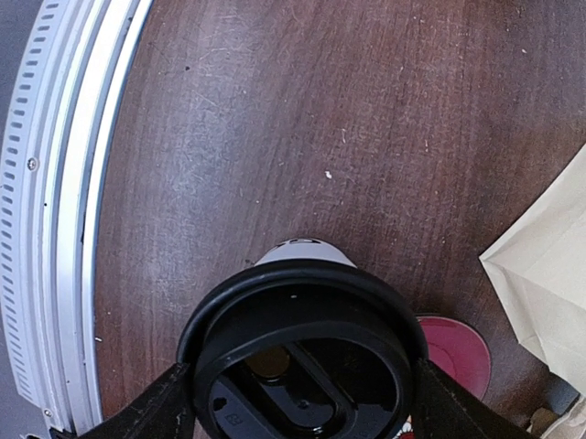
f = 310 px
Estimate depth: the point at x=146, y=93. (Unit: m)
0.186 meters
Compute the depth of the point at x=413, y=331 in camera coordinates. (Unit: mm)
92 millimeters
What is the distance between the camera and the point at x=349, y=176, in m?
0.194 meters
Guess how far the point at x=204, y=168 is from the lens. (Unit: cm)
19.3 centimeters
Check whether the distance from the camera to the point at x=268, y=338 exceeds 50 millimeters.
Yes
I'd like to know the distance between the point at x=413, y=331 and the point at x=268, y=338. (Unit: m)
0.049 meters
